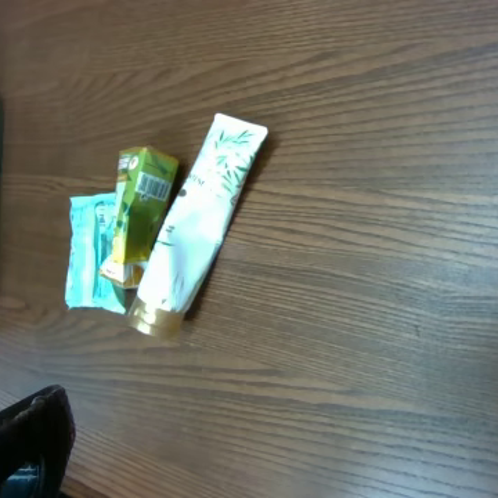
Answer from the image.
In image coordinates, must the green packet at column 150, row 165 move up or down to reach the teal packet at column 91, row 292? Down
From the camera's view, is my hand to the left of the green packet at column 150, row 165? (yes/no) No
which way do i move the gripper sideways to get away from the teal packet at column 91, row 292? Right
